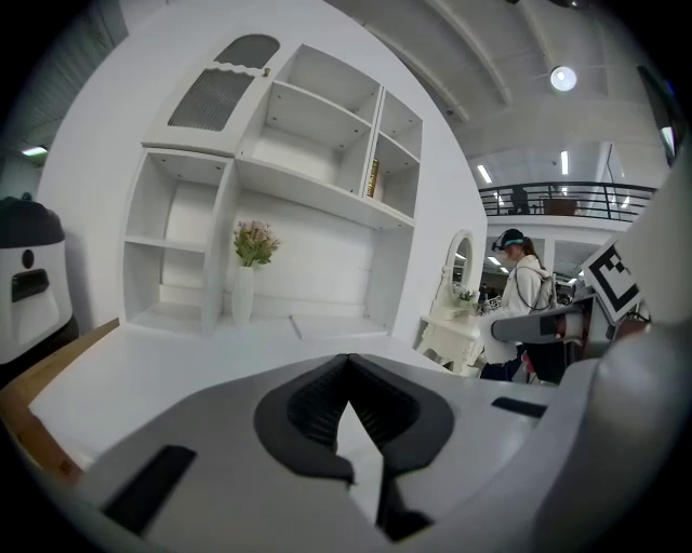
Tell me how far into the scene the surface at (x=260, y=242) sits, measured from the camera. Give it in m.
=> 0.492 m
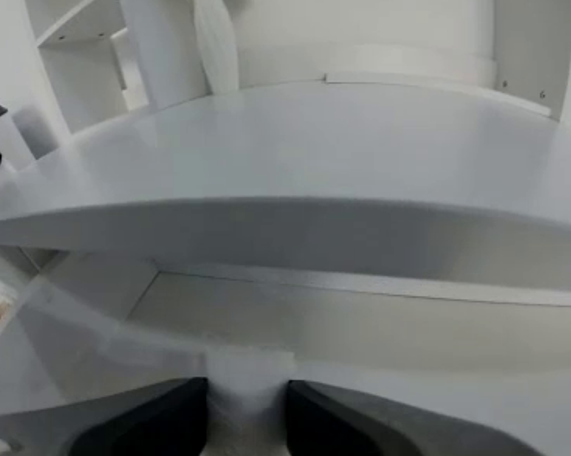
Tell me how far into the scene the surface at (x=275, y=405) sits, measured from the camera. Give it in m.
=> 0.084 m
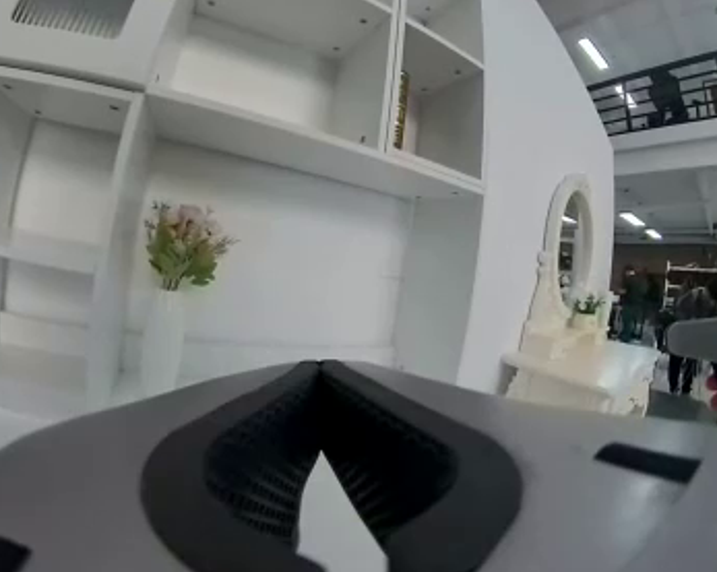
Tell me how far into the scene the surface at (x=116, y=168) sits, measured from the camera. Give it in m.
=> 0.311 m
